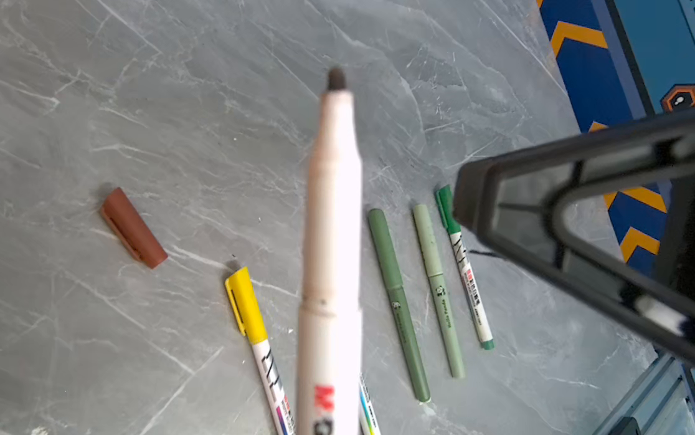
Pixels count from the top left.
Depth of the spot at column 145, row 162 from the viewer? Maybe 0.23 m.
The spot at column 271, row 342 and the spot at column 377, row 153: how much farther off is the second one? It's 0.11 m deeper.
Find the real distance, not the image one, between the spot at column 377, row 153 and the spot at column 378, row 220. About 0.06 m, straight-line.
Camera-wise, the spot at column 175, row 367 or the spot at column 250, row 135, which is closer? The spot at column 175, row 367 is closer.
